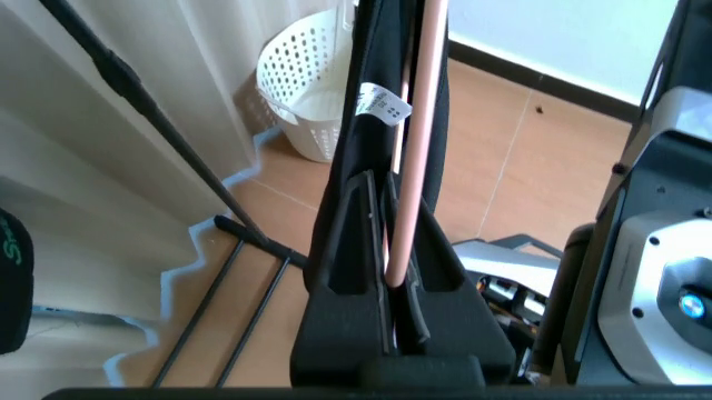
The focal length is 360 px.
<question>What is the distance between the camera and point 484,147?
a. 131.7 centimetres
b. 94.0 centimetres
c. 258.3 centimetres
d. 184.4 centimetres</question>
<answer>a</answer>
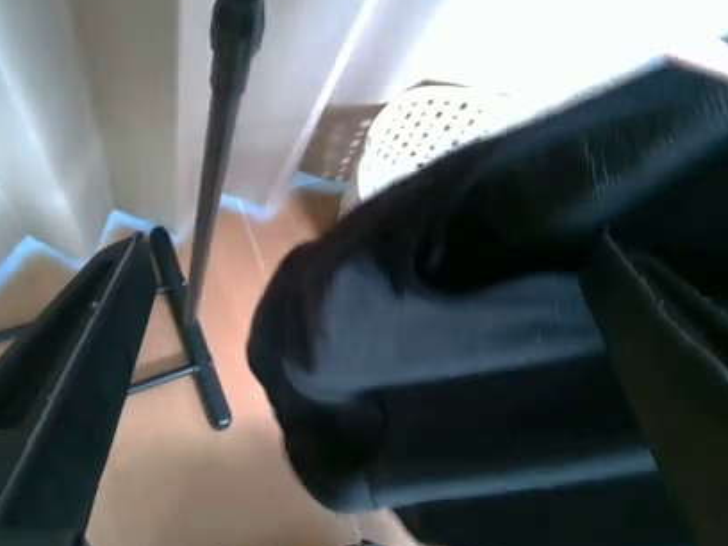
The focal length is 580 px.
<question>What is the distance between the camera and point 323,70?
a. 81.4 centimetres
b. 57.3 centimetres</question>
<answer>a</answer>
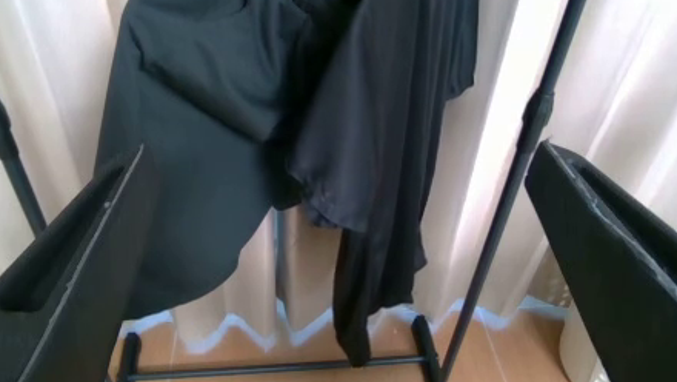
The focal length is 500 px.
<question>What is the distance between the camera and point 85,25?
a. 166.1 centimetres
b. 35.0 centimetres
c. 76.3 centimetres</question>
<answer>c</answer>
